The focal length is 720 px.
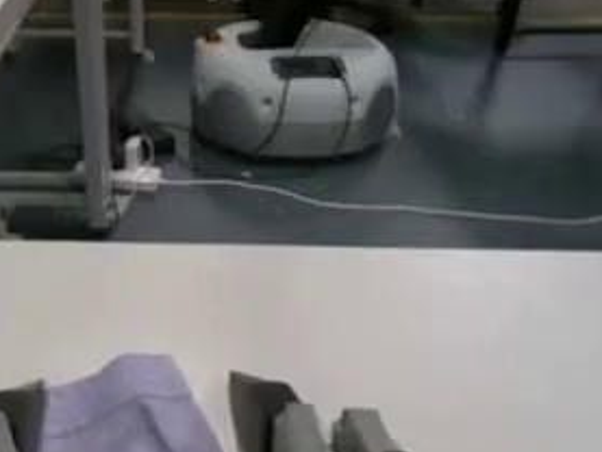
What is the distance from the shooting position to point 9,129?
2.11m

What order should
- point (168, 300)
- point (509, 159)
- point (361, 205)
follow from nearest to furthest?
point (168, 300) → point (361, 205) → point (509, 159)

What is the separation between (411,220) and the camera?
6.142 ft

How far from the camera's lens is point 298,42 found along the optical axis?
207.0 centimetres

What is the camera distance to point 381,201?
1.95 meters

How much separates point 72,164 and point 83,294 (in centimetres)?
178.1

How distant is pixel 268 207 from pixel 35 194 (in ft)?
1.92

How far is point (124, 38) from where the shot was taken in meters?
2.90

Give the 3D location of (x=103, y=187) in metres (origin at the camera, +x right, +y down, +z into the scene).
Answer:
(-0.464, -0.090, 1.651)

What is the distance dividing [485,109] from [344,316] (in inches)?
91.23

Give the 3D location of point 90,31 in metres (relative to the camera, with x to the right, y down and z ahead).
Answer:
(-0.427, -0.393, 1.438)

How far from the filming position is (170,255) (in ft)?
0.94

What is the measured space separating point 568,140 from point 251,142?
0.98m

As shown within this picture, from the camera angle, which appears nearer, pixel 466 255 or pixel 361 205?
pixel 466 255

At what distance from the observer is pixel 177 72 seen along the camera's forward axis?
2624mm

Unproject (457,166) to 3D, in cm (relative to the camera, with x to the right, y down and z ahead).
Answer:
(42.0, -16.0, 214.6)

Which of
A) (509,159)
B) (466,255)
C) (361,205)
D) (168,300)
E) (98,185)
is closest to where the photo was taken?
(168,300)

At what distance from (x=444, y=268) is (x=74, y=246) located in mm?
148

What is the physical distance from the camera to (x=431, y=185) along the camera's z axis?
2.04m

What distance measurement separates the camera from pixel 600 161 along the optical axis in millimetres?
2234

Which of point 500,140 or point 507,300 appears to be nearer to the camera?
point 507,300

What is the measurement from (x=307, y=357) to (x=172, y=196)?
1638 millimetres

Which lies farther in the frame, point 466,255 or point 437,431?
point 466,255
